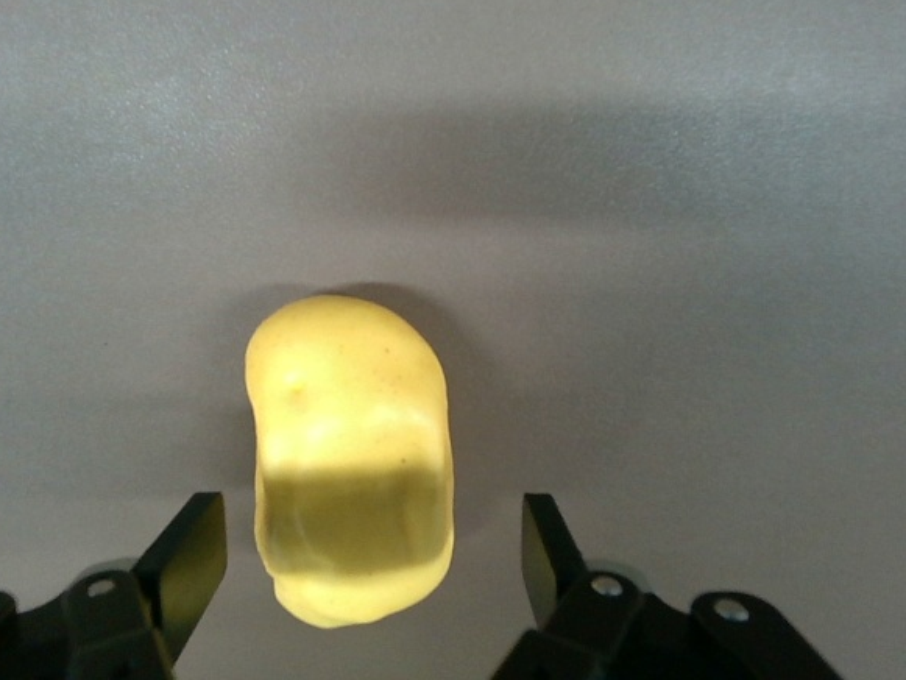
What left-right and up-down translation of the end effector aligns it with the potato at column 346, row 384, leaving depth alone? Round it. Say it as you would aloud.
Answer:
Left: one centimetre, up: five centimetres.
